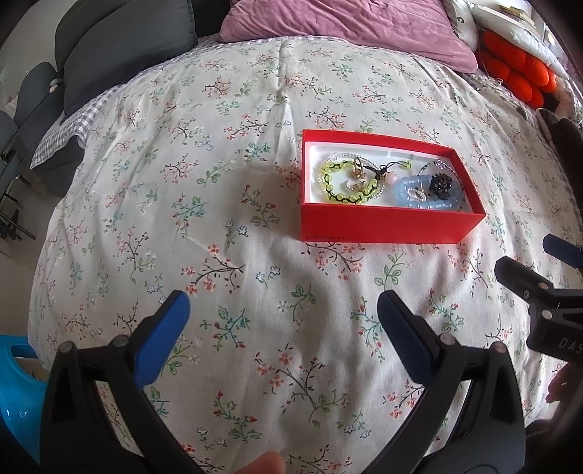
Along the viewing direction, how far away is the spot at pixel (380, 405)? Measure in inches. about 4.9 in
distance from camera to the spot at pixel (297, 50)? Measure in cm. about 34.3 cm
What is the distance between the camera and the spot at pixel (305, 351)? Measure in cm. about 15.8 cm
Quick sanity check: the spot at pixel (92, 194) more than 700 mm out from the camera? nope
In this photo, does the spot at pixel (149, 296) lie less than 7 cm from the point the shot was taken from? nope
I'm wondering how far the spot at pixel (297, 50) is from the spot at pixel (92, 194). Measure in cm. about 46.8 cm
